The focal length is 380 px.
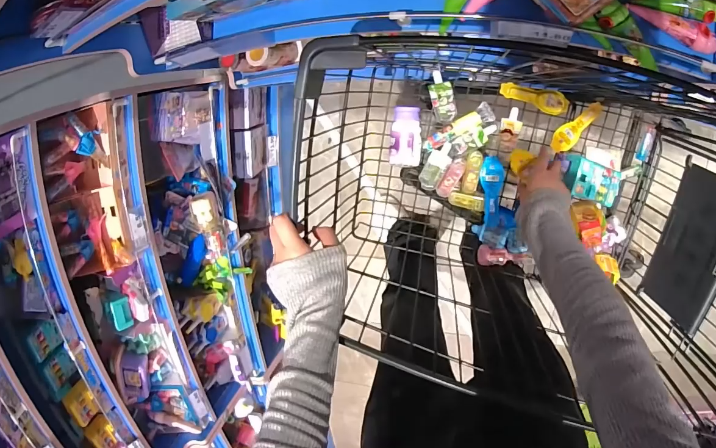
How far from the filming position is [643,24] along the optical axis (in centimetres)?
34.1

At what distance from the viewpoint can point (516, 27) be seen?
0.383m

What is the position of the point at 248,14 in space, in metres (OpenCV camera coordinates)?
(-0.182, -0.316, 0.492)

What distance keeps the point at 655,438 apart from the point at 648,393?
0.157 ft

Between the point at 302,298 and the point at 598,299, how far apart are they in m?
0.327

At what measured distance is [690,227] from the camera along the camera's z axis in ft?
1.408

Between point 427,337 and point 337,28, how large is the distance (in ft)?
2.837

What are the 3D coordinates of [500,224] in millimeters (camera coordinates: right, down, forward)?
(258, -2, 653)

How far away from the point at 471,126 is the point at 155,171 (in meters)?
0.713

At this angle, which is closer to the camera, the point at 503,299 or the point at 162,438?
the point at 503,299

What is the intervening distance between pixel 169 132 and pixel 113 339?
49.1 cm

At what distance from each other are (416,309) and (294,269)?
762mm

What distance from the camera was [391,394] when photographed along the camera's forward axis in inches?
21.50

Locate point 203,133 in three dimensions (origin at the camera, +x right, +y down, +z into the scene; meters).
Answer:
(-0.374, -0.220, 0.826)

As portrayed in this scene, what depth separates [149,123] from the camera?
2.350 ft

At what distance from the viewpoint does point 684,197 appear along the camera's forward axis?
44.9cm

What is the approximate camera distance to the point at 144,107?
2.269ft

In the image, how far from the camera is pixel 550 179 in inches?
20.75

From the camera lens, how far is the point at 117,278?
69.8 cm
